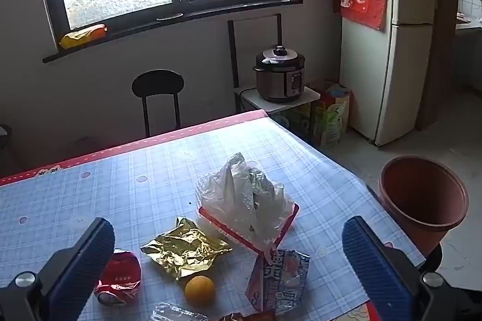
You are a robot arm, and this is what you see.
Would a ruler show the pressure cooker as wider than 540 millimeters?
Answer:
No
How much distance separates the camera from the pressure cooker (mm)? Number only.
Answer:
1411
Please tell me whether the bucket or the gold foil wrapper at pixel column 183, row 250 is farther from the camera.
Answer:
bucket
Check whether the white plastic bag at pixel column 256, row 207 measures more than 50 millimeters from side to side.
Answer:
Yes
